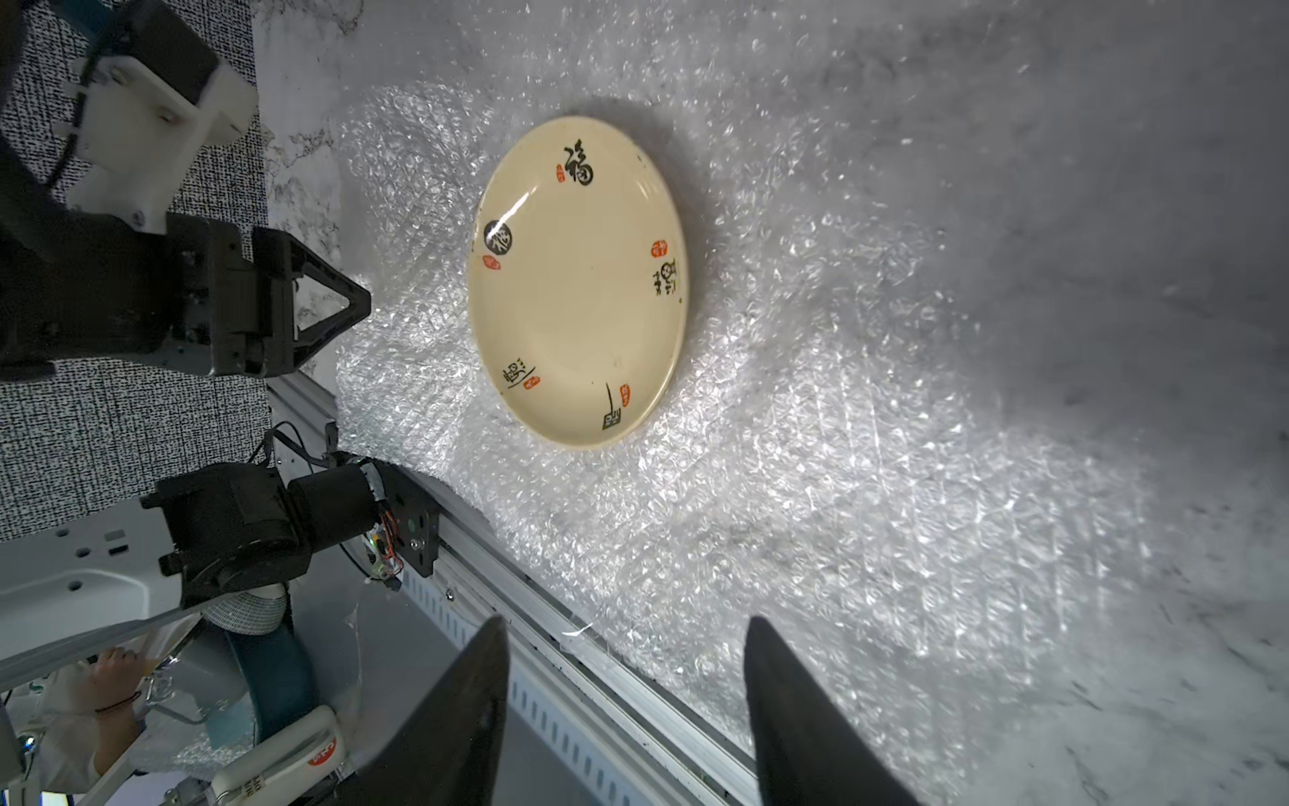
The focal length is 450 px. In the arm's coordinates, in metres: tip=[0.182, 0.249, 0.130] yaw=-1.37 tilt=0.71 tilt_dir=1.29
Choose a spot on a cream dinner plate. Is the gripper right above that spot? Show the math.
Cream dinner plate: at (579, 280)
Where the gripper would land: (803, 484)
Error right in the image: about -0.121 m
Error up in the image: about 0.082 m
Image right, in the arm's axes = (cos(yaw), sin(yaw)) = (cos(-1.37), sin(-1.37)) = (0.199, -0.980)
Image up, in the arm's axes = (-sin(yaw), cos(yaw)) = (0.980, 0.199)
Move = error right * image right + error up * image up = -0.121 * (0.199, -0.980) + 0.082 * (0.980, 0.199) = (0.056, 0.135) m
Target = tip + move = (0.182, 0.249) + (0.056, 0.135) = (0.238, 0.384) m
Distance to move = sqrt(0.056^2 + 0.135^2) = 0.146 m
Lined up (within 0.02 m)? 0.146 >= 0.02, so no
